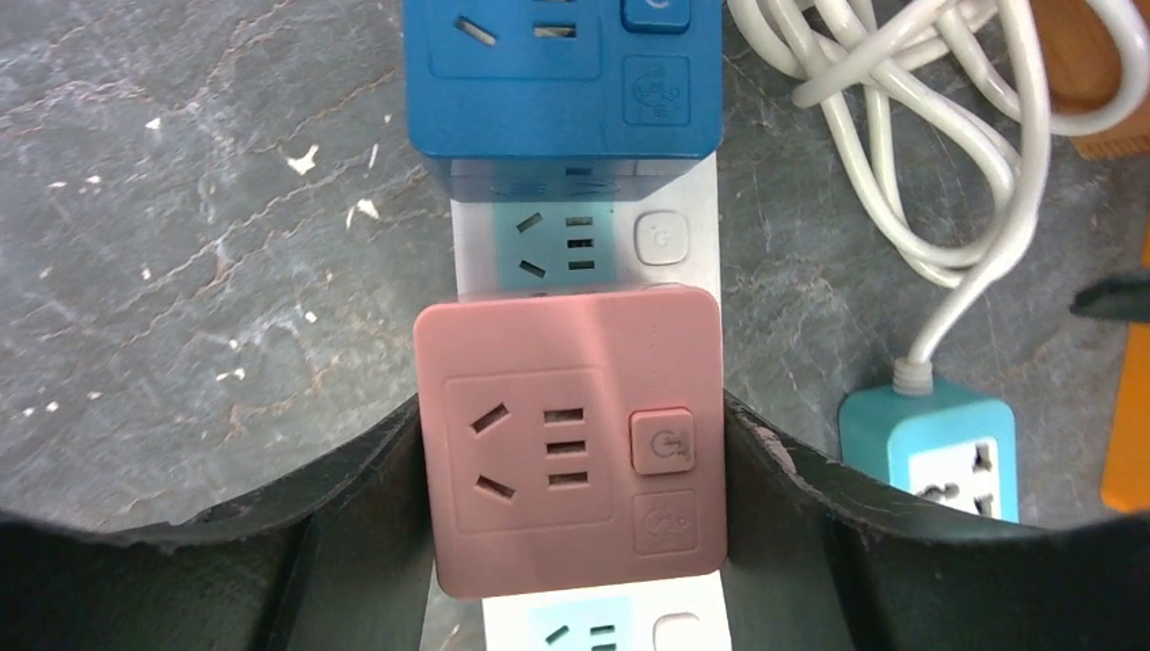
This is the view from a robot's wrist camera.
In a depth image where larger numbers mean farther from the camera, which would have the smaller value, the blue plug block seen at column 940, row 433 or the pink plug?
the pink plug
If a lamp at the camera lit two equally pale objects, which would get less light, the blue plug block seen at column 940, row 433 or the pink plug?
the blue plug block
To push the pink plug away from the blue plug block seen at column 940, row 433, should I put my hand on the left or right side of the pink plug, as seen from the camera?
right
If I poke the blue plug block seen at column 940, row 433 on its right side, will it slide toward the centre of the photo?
yes
